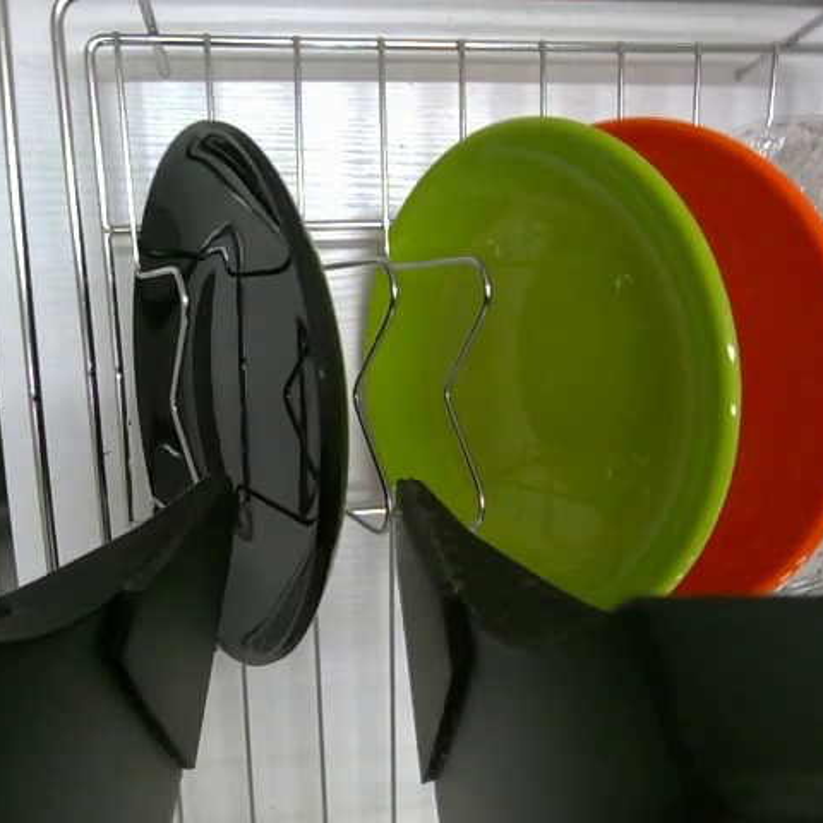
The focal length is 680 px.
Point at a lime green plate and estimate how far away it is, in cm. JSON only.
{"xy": [597, 390], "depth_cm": 17.2}
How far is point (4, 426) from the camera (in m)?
0.263
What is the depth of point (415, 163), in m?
0.263
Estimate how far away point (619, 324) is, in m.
0.164
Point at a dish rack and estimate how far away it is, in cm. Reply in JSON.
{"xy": [307, 736], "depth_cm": 30.4}
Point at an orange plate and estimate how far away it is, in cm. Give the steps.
Position in the image: (784, 270)
Edge pixels: (716, 133), (789, 575)
Size in pixels = √((789 − 716)² + (575 − 133)²) = 448 px
Physical size ≈ 10.8 cm
Distance from the camera = focal length × physical size / size in pixels = 680 × 10.8 / 448 = 16.4 cm
